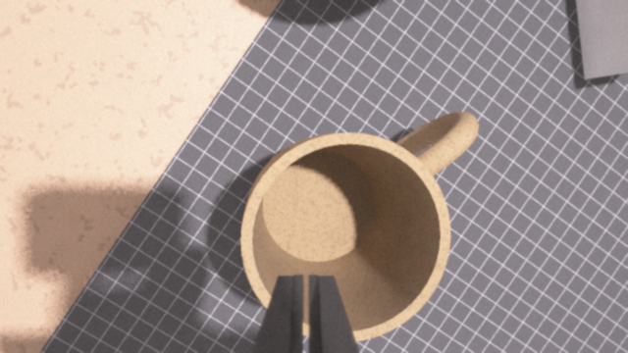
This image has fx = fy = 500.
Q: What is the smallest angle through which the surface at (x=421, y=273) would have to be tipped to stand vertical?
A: around 0°
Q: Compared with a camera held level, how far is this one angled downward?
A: around 81°
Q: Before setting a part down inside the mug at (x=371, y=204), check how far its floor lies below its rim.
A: around 0.077 m
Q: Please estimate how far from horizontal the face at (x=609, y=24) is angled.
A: around 90°
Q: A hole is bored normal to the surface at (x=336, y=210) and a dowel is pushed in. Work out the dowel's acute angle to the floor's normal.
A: around 0°
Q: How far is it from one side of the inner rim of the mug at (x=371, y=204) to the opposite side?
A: around 0.066 m
